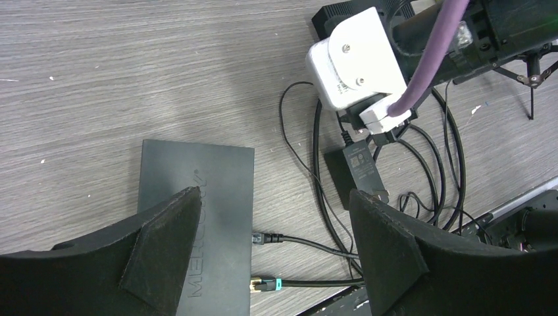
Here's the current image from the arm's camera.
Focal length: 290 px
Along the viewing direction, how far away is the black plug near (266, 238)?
0.279m
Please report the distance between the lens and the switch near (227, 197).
0.261m
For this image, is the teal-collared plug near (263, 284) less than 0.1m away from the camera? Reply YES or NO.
NO
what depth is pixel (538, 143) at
0.482m
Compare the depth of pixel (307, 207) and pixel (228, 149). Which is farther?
Pixel (307, 207)
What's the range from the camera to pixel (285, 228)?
0.303m
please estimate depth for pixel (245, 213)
0.265m
